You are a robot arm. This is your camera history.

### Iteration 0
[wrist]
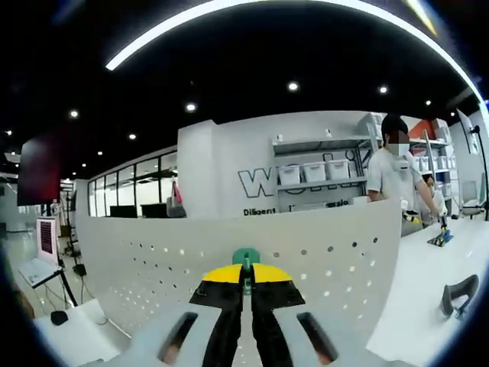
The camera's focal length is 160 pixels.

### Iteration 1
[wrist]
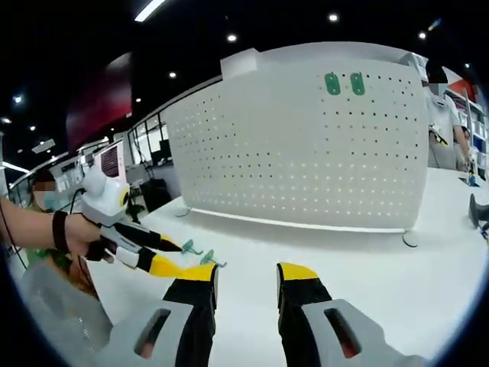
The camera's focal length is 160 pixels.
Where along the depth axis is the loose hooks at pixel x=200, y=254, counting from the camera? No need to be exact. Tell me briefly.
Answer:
Approximately 33 cm.
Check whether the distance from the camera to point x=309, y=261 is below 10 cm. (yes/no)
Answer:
no
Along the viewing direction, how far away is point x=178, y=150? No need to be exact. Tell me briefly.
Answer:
Roughly 49 cm.
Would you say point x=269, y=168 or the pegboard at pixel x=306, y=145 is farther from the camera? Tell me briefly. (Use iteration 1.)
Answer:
Probably point x=269, y=168.
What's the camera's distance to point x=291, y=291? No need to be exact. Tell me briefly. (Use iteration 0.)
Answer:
Roughly 7 cm.
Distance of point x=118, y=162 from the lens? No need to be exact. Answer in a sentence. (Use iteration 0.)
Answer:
The depth is 400 cm.
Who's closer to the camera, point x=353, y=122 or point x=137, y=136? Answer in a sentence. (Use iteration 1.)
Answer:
Point x=353, y=122 is the nearer one.
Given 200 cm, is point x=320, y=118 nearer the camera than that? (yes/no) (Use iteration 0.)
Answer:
no
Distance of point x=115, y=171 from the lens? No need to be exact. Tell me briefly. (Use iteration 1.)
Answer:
Depth: 63 cm.
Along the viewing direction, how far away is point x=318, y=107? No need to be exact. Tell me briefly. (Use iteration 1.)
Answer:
Estimated at 26 cm.
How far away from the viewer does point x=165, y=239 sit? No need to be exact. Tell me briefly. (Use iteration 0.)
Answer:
Maybe 17 cm.
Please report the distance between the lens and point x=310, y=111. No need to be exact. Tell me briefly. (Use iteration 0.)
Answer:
About 256 cm.
